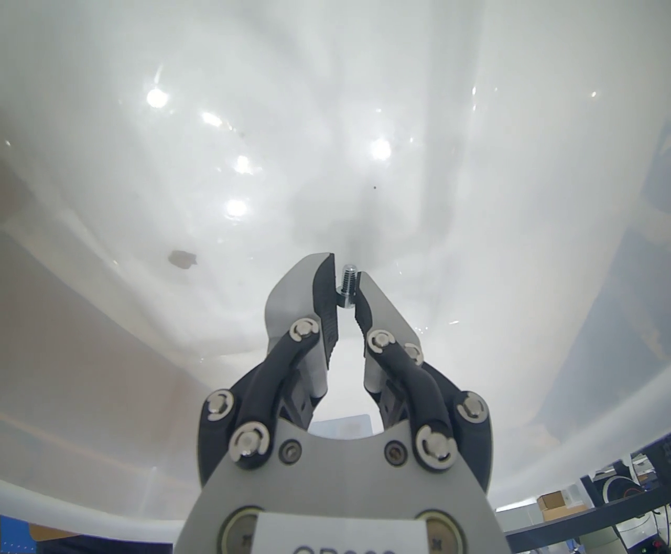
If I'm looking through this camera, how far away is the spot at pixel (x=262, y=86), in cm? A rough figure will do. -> Around 9 centimeters.
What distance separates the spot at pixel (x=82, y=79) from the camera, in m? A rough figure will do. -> The spot at pixel (x=82, y=79) sits about 0.08 meters away.
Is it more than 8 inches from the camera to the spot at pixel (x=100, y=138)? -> no
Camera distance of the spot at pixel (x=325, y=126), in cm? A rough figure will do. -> The depth is 10 centimeters.
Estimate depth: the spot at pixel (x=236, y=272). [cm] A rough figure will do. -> 14 centimeters, roughly.
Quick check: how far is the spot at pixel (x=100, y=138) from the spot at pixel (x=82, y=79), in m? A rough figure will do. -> The distance is about 0.02 meters.
